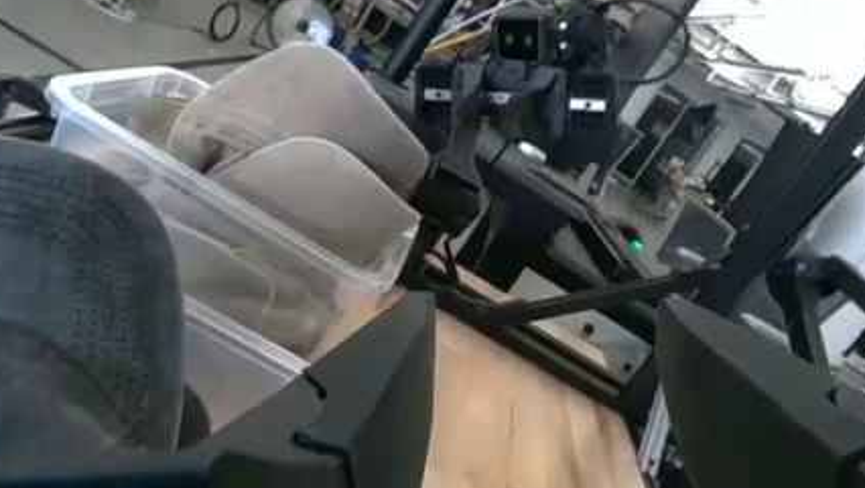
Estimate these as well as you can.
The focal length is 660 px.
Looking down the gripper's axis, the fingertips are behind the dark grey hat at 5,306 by 0.106 m.
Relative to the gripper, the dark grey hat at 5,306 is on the left.
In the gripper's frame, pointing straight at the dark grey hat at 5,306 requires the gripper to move down.
